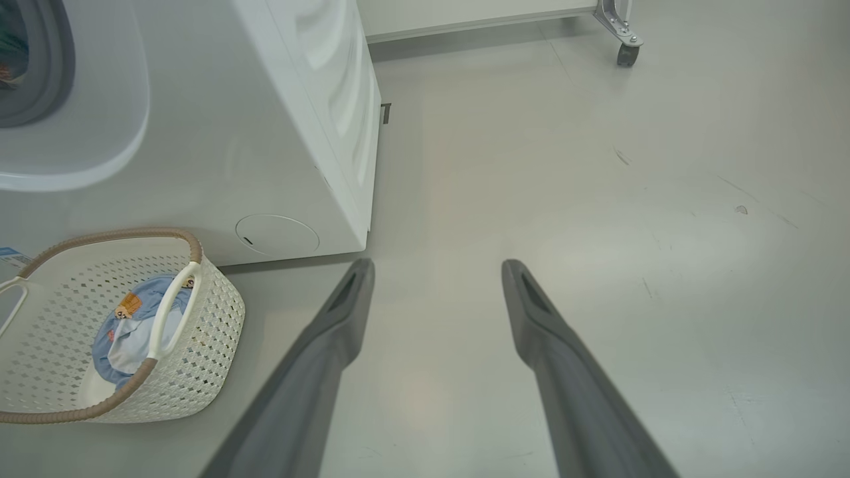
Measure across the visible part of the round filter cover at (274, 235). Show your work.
Actual size ~ 10.8 cm
Edges: (237, 224), (316, 248)
Size in the image = sqrt((316 - 237)**2 + (248 - 224)**2) = 83 px
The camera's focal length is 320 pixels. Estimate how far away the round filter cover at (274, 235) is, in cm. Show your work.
Depth = focal length * actual size / size in the image = 320 * 10.8 / 83 = 41.6 cm
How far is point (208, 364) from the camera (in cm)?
38.5
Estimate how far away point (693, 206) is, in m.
0.502
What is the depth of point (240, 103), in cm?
28.4
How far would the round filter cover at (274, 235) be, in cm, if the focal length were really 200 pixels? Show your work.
Depth = focal length * actual size / size in the image = 200 * 10.8 / 83 = 26.0 cm
